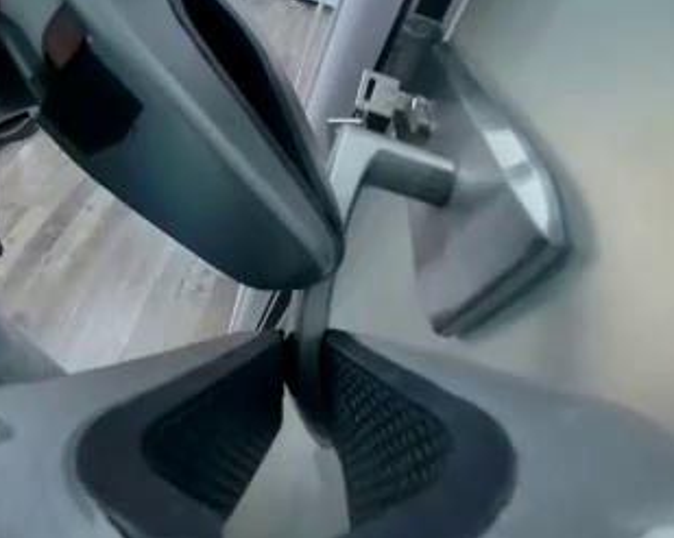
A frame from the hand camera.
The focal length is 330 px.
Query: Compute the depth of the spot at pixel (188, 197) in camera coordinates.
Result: Roughly 7.6 cm.
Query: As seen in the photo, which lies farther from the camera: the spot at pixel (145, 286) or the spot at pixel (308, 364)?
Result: The spot at pixel (145, 286).
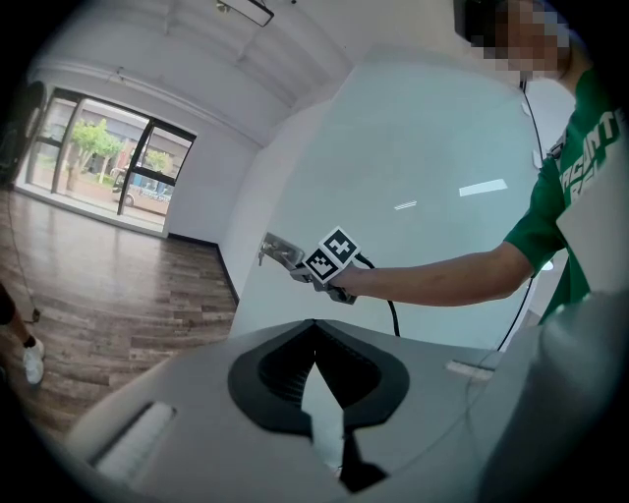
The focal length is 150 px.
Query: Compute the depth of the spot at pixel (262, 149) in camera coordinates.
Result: Roughly 222.9 cm.
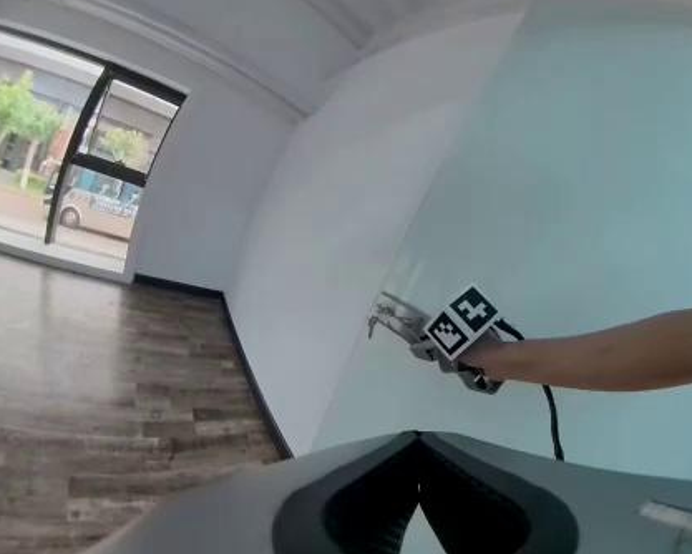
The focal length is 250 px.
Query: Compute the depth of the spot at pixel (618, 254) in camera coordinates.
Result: Roughly 33.3 cm.
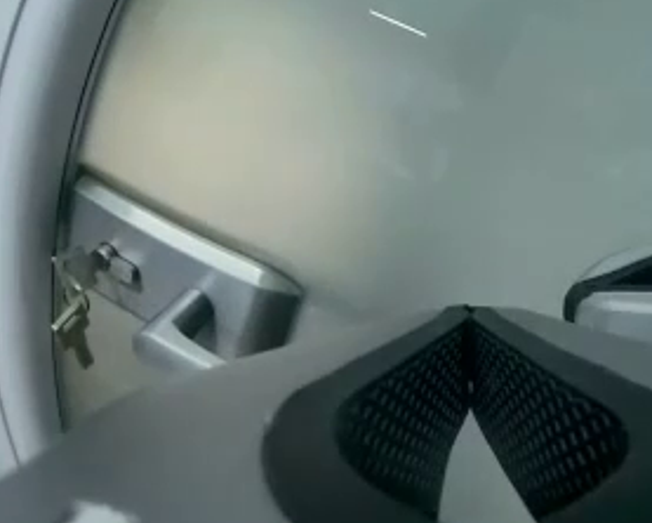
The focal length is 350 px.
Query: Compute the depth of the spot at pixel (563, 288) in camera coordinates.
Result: Roughly 20.7 cm.
